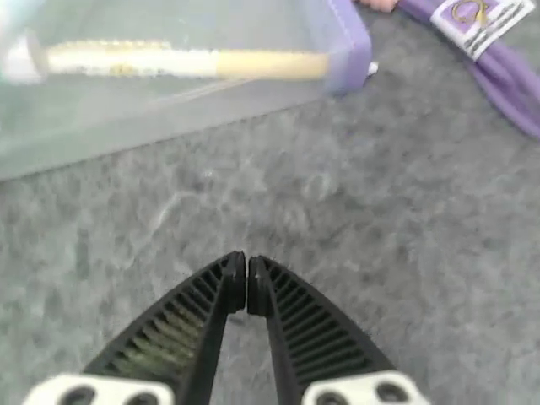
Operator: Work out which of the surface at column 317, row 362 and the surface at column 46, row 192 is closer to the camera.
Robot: the surface at column 317, row 362
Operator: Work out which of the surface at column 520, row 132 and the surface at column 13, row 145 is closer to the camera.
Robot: the surface at column 13, row 145
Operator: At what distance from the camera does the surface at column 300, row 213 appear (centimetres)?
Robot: 15.7 cm
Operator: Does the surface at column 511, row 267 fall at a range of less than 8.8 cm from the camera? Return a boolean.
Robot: false
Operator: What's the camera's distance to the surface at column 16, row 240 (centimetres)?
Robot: 14.2 cm
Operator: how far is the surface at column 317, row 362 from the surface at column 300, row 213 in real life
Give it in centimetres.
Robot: 8.0 cm
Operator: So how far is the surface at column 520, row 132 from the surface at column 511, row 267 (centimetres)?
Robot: 6.5 cm
